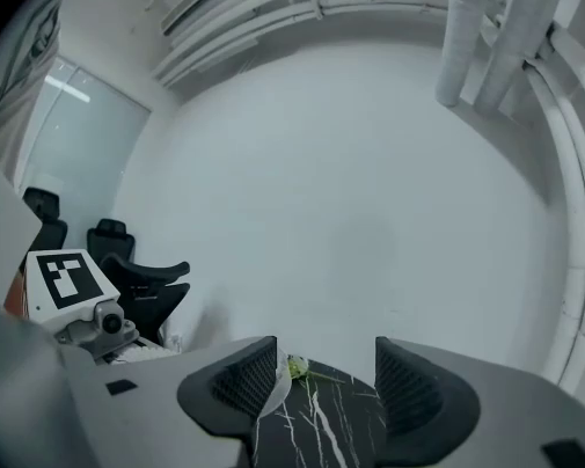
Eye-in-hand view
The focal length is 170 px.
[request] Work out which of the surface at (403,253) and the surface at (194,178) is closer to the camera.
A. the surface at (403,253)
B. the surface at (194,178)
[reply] A
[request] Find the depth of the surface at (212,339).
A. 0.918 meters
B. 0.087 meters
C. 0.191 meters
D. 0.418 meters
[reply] A
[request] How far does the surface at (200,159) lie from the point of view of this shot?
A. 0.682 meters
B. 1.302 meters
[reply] B
